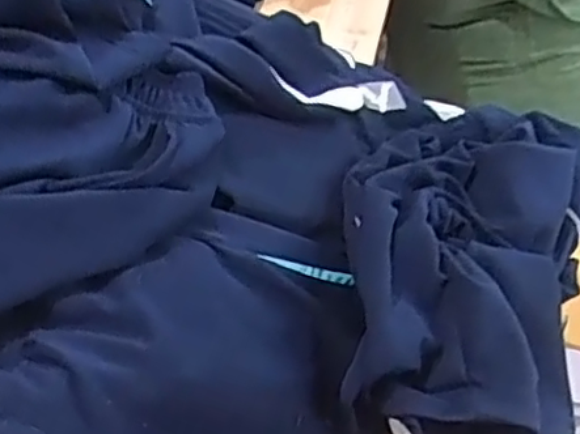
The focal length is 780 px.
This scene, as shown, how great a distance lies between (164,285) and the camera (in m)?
0.486

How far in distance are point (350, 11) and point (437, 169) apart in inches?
19.37

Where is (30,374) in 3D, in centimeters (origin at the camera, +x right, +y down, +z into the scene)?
(-14.7, 8.9, 42.1)

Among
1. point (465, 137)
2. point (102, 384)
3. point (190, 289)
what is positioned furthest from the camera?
point (465, 137)

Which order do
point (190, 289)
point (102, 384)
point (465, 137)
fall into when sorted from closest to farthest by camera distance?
point (102, 384) → point (190, 289) → point (465, 137)

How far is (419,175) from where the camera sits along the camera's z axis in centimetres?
61.7

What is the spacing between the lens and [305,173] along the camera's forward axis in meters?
0.614

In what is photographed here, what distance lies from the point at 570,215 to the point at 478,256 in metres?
0.121

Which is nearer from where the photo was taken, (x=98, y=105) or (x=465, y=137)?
(x=98, y=105)

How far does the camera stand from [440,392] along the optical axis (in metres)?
0.525

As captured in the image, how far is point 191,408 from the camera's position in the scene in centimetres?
45.0

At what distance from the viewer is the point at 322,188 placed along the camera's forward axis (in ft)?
2.026

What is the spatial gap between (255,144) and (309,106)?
7.3 centimetres

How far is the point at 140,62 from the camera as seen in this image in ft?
1.787

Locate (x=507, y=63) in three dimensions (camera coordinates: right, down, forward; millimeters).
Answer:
(402, -284, 1566)

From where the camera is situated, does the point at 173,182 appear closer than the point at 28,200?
No

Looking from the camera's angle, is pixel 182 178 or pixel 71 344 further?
pixel 182 178

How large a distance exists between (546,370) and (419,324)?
11.5cm

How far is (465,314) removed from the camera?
54.5 centimetres

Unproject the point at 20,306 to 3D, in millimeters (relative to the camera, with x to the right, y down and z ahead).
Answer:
(-163, 54, 453)

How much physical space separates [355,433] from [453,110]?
357mm

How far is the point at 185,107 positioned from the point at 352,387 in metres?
0.225

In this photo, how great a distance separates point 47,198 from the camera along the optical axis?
1.521 feet
